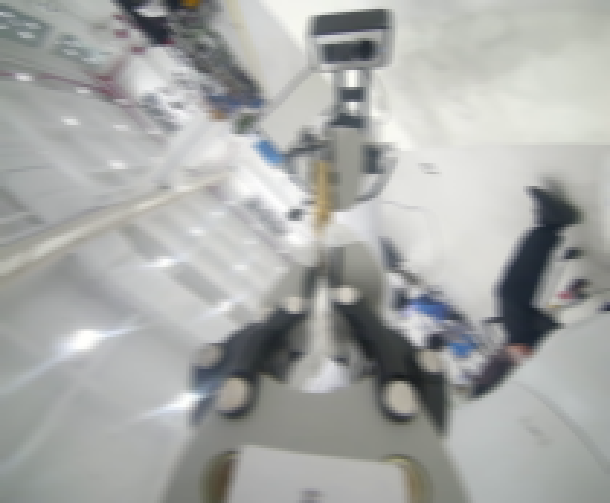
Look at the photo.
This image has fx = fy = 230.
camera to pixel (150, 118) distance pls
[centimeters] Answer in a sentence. The estimated depth of pixel (150, 118) from the camera is 551 centimetres.
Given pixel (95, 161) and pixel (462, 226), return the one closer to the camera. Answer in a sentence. Checking pixel (95, 161) against pixel (462, 226), the one with less depth is pixel (462, 226).
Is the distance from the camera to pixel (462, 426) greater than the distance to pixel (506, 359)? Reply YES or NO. NO
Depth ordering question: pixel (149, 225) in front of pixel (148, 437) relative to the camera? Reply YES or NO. NO
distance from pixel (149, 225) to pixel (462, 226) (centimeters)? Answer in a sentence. The real-world distance between pixel (149, 225) and pixel (462, 226) is approximately 488 centimetres.
